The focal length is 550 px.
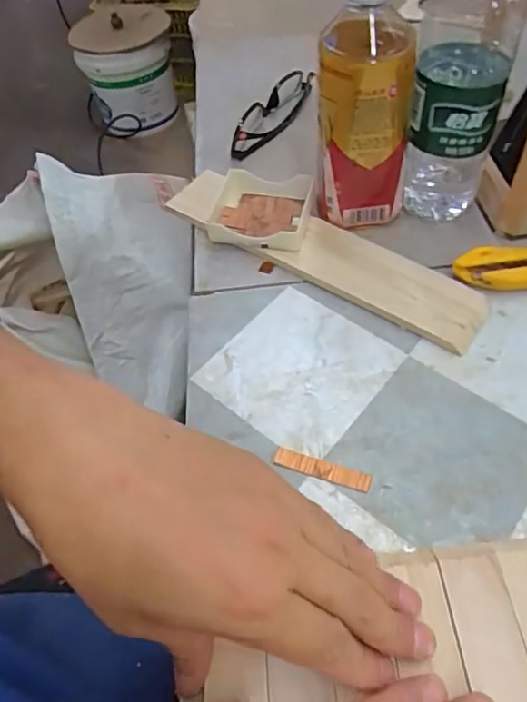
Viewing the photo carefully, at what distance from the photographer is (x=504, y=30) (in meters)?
0.361

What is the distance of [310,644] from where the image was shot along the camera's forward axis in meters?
0.222

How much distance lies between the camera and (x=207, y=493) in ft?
0.726

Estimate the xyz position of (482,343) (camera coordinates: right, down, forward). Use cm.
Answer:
(14.8, -0.6, 36.6)

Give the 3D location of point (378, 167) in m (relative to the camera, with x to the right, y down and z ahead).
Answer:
(0.084, -0.134, 0.388)

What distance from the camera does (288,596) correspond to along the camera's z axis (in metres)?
0.219

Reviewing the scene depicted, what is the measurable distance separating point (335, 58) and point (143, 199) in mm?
372

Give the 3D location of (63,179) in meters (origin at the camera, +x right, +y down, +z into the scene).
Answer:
(-0.226, -0.196, 0.618)

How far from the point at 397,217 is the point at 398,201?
0.015 metres

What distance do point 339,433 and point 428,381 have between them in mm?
70

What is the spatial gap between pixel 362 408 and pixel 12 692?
0.278 metres

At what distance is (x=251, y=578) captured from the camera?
8.35 inches

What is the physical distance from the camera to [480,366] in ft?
1.178

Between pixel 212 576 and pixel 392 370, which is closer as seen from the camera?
pixel 212 576

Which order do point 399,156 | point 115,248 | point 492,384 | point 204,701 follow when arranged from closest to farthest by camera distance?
point 204,701 < point 492,384 < point 399,156 < point 115,248

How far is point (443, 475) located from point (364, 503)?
0.050 m

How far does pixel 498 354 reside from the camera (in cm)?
36.1

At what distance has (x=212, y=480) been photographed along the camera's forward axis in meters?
0.226

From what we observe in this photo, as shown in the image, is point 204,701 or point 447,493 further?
point 447,493

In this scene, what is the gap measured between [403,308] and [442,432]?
92mm

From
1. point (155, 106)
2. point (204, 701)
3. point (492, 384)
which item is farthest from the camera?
point (155, 106)

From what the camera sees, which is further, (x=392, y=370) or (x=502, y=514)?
(x=392, y=370)

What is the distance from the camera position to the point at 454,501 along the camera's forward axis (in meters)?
0.311
